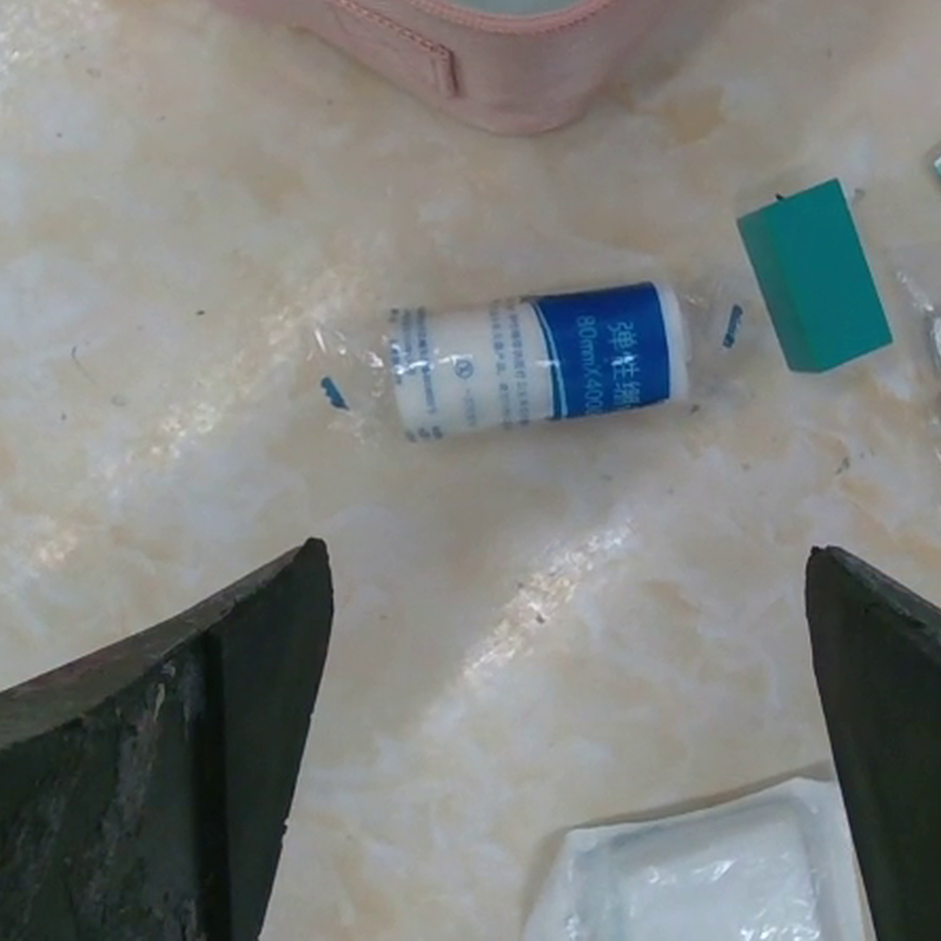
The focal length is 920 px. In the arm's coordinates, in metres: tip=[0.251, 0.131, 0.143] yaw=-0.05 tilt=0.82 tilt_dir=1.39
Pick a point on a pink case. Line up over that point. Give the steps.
Pink case: pixel (513, 70)
Going straight down, the gripper lands at: (512, 483)
Gap right in the image ≈ -0.004 m
Gap up in the image ≈ 0.102 m
Image right, in the arm's axes = (cos(yaw), sin(yaw)) = (cos(-0.05), sin(-0.05)) = (0.999, -0.050)
Image up, in the arm's axes = (-sin(yaw), cos(yaw)) = (0.050, 0.999)
Move = gap right × image right + gap up × image up = -0.004 × (0.999, -0.050) + 0.102 × (0.050, 0.999) = (0.001, 0.102) m
Target = tip + move = (0.251, 0.131) + (0.001, 0.102) = (0.252, 0.233) m
Length of the move = √(0.001² + 0.102²) = 0.102 m
Lined up before moving (within 0.02 m)? 0.102 ≥ 0.02, so no
